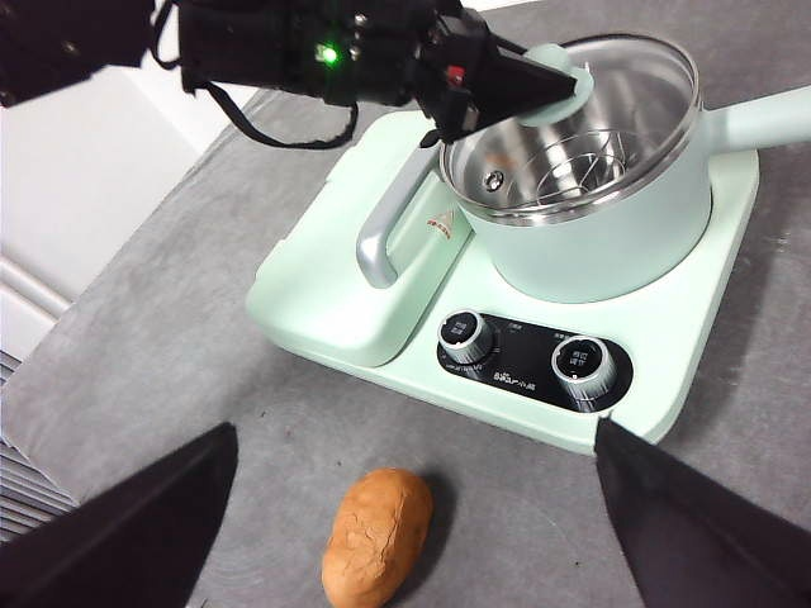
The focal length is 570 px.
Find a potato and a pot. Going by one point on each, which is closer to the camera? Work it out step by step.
Potato: at (384, 512), depth ≈ 36.2 cm
Pot: at (584, 205), depth ≈ 30.7 cm
Compare the depths: 30.7 < 36.2
Answer: pot
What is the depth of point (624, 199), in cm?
30.5
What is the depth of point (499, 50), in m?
0.319
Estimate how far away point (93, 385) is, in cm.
69.4
